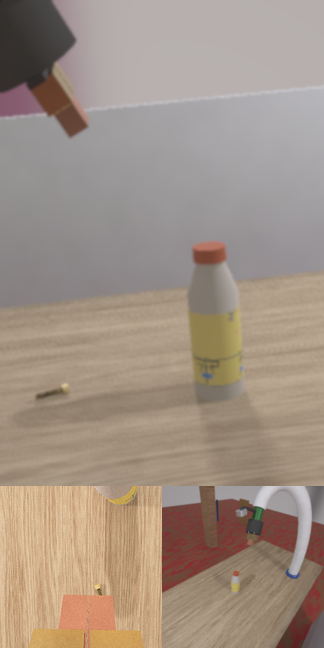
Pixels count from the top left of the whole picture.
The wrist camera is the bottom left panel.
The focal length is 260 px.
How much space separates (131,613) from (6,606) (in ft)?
0.691

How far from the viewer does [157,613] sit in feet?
1.296

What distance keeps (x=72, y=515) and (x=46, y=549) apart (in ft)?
0.226

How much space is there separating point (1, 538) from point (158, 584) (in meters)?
0.261

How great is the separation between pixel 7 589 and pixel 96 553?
0.165m

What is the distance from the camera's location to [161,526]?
0.377 metres

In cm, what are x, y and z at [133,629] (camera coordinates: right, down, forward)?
(8.2, 9.7, 40.7)

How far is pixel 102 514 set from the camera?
0.396 meters

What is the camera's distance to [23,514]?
1.399 feet

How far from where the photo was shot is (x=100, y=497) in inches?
15.45

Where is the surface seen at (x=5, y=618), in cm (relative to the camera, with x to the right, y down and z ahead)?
(-12.9, 8.8, 46.0)

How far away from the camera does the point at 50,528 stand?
419 millimetres

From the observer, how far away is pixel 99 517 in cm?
39.7

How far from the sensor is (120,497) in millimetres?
303
